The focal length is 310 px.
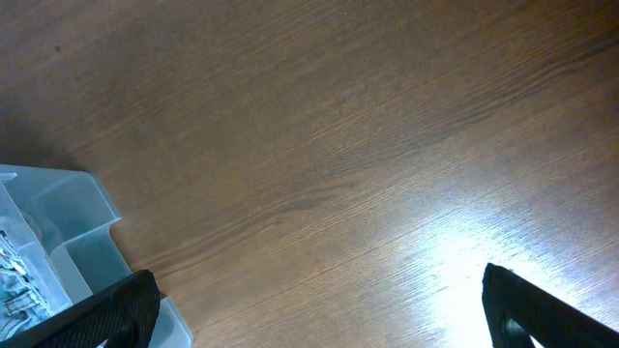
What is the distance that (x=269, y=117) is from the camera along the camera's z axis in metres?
0.348

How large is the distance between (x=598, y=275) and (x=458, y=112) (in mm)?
245

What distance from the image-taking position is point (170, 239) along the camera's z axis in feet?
1.159

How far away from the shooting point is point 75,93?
1.142ft

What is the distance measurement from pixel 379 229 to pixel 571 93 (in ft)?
0.857

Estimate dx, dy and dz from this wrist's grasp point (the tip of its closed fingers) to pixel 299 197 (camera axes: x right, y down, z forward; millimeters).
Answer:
(-8, -7, 256)

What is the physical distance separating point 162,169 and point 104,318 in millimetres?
304

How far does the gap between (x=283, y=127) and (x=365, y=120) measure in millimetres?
90

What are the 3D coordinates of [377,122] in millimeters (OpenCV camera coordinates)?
(79, -56, 348)

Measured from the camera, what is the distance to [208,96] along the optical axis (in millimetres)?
347

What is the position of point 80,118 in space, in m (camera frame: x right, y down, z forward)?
(-0.254, -0.061, 0.349)

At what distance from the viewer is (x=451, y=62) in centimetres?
34.5

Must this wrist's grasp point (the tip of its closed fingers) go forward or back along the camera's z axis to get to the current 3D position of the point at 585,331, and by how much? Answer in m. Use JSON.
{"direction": "back", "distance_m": 0.035}

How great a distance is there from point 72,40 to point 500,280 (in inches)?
17.55

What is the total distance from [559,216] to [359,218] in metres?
0.226

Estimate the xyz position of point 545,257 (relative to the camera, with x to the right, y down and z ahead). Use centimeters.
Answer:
(27.2, 9.6, 35.2)

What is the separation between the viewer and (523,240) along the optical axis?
1.154ft

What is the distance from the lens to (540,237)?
35.2 cm

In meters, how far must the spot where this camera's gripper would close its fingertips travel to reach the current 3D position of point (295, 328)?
0.298

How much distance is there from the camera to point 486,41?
1.129 feet

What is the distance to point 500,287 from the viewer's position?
8.5cm

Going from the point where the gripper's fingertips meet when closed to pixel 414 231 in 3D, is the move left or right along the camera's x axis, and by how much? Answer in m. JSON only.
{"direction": "right", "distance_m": 0.121}
